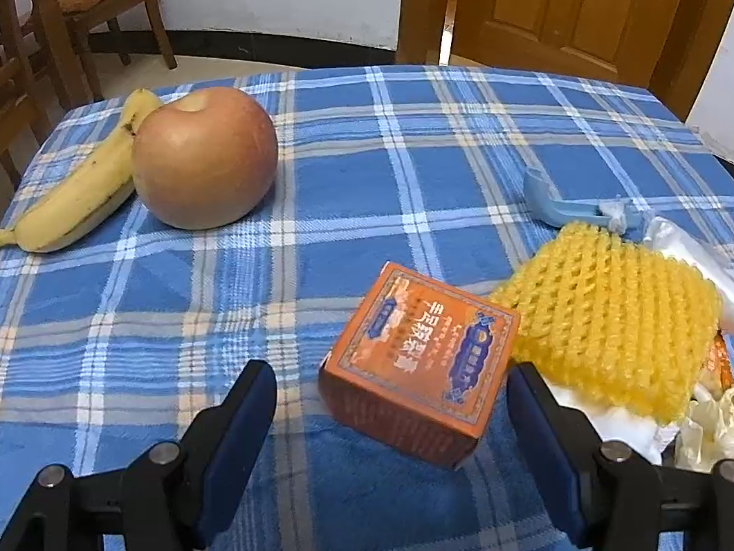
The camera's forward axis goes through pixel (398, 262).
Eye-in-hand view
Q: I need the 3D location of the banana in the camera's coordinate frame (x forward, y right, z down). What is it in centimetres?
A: 17.9, -15.3, -3.7
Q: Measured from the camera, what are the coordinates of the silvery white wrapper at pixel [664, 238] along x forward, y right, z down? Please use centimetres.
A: 16.6, 12.2, -0.9
